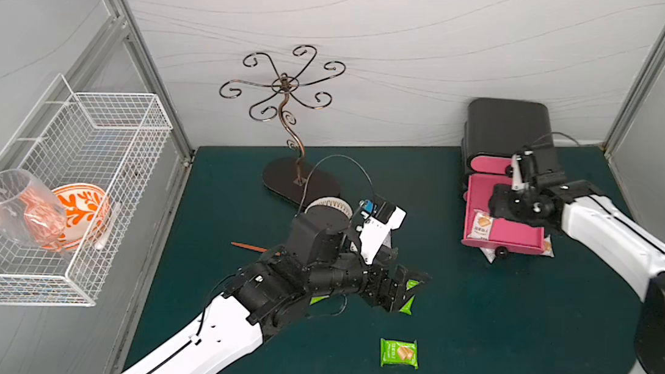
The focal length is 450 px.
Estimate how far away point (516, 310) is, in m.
0.986
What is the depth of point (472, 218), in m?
1.021
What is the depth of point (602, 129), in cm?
124.5
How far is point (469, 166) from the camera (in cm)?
102.2
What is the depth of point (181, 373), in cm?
45.2
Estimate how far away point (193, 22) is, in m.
0.988
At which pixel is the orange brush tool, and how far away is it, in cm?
(268, 251), 57.7 cm
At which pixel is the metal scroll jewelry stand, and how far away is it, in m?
(297, 178), 1.140 m
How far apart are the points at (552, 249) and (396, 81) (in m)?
0.549
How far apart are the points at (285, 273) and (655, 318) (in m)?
0.430
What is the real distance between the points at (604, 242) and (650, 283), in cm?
10.3
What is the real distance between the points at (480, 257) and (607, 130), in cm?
56.1
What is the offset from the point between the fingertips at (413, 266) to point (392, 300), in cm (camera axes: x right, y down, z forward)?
-3.4, 3.0, -9.1
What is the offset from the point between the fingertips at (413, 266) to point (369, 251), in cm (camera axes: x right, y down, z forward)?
-6.7, -3.6, -7.6
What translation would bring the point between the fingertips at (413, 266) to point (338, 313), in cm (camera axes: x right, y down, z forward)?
-11.2, 5.7, -5.9
